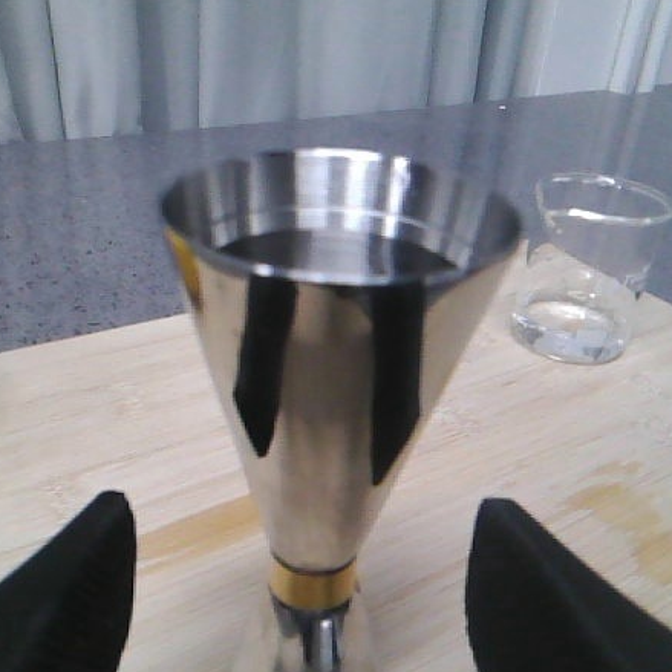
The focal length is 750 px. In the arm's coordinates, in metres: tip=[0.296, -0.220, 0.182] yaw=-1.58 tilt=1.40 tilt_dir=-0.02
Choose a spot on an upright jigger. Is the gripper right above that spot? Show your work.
Upright jigger: pixel (331, 411)
Where the gripper would land: (302, 572)
Error right in the picture: about -0.001 m
Error up in the picture: about -0.014 m, after correcting for the viewing angle (in raw pixels, the point is above the landing spot)
Picture right, in the arm's axes = (cos(yaw), sin(yaw)) = (cos(-1.58), sin(-1.58)) = (-0.009, -1.000)
Picture up, in the arm's axes = (-sin(yaw), cos(yaw)) = (1.000, -0.009)
Move = error right * picture right + error up * picture up = -0.001 * (-0.009, -1.000) + (-0.014) * (1.000, -0.009) = (-0.014, 0.001) m
New position = tip + move = (0.296, -0.220) + (-0.014, 0.001) = (0.282, -0.219) m
Length of the move = sqrt((-0.014)^2 + 0.001^2) = 0.014 m
Lined up (within 0.02 m)? 0.014 < 0.02, so yes
